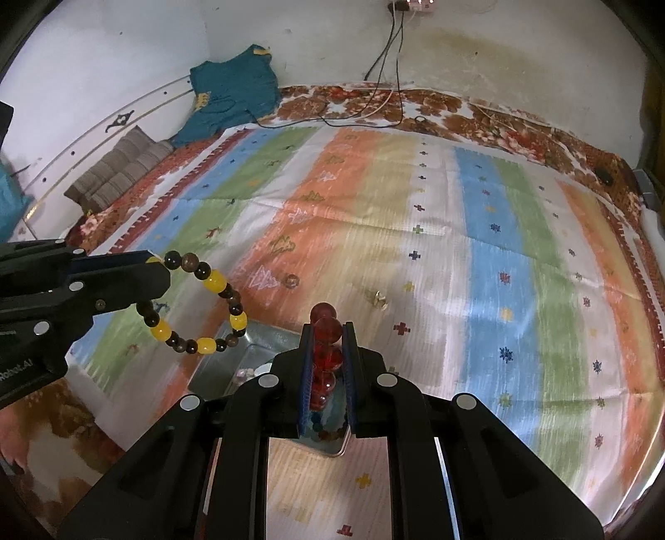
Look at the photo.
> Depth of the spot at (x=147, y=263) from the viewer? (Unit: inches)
It's 4 inches away.
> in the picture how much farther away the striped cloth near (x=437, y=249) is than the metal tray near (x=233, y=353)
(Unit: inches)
That's about 4 inches.
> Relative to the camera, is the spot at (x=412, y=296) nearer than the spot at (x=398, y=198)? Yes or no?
Yes.
